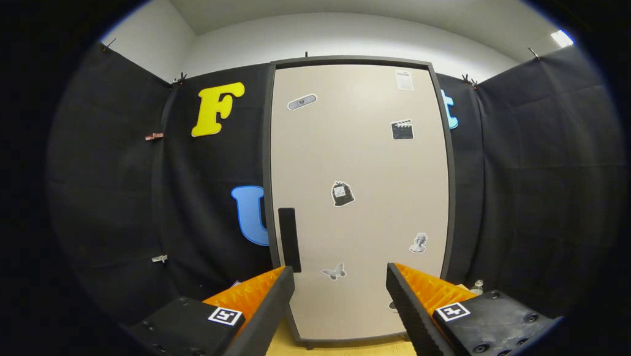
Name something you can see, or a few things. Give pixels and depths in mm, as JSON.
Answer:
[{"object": "shoe cabinet", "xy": [359, 199], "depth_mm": 375}, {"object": "dark handle", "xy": [288, 238], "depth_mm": 388}]

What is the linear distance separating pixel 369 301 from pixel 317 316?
5.54 inches

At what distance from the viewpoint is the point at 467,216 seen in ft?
2.75

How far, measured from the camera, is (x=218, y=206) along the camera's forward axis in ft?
2.71

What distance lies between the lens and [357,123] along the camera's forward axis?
37.5cm

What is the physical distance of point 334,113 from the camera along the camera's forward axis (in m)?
0.38

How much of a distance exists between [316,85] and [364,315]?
63.0cm

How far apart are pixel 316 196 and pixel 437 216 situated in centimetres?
25.6

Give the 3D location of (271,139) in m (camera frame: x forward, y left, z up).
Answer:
(0.398, 0.091, 0.091)

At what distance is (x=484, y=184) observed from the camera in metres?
0.82

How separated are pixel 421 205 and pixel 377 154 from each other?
14.9 centimetres

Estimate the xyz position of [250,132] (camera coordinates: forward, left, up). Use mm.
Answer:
(841, 293, 228)

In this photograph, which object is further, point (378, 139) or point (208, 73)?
point (208, 73)

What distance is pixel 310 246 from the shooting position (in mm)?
385

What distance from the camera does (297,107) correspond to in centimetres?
39.1

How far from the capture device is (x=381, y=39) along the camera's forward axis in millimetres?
888
